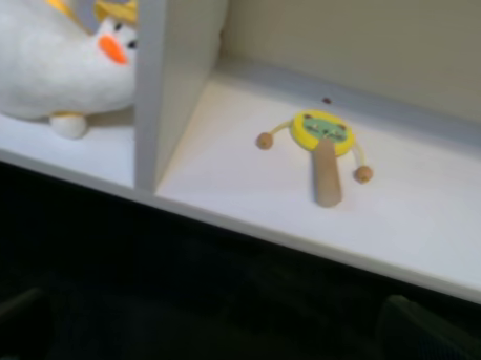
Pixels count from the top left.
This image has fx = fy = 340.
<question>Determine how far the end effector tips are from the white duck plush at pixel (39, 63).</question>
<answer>0.201 m</answer>
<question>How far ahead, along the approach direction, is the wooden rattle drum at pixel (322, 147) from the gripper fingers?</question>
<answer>0.215 m</answer>
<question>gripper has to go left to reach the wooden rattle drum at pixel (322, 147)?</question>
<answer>no</answer>
